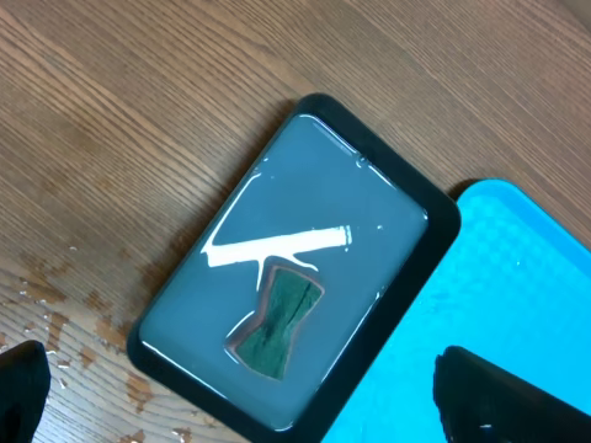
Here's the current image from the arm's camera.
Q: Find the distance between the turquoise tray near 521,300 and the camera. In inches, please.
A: 16.3 in
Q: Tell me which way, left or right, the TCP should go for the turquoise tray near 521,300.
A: Right
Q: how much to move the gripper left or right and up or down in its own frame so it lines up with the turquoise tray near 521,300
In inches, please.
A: 11.4 in right and 7.2 in down
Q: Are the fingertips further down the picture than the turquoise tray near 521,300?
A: Yes
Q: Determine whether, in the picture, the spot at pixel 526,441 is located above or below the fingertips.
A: Below
